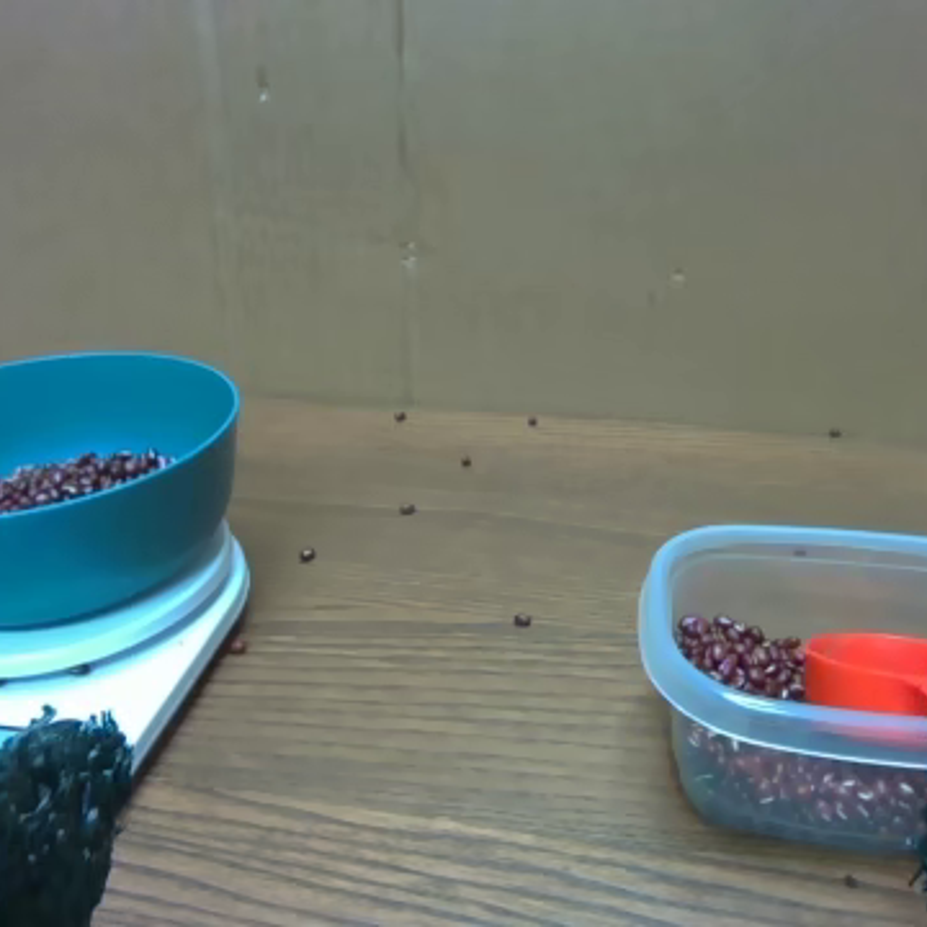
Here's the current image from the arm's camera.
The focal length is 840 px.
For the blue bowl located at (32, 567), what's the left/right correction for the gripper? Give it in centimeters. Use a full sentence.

Relative to the jaws, the side-to-side position of the blue bowl located at (32, 567) is 18.6 cm to the left.

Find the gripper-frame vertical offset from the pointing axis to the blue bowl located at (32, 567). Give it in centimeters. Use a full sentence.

The up/down offset of the blue bowl located at (32, 567) from the tool axis, in the gripper frame, is 9.1 cm down.

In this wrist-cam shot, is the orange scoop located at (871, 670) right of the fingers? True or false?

True.

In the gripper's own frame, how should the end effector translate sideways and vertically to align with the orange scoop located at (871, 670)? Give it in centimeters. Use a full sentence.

Aligning the claw with the orange scoop located at (871, 670) in gripper coordinates takes 11.4 cm to the right and 11.4 cm down.

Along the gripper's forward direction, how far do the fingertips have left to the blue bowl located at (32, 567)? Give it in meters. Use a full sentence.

The remaining forward travel before the fingers are even with the blue bowl located at (32, 567) is 0.187 m.

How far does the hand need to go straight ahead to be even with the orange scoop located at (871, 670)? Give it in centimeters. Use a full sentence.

The approach depth from the fingertips to the orange scoop located at (871, 670) is about 16.0 cm.

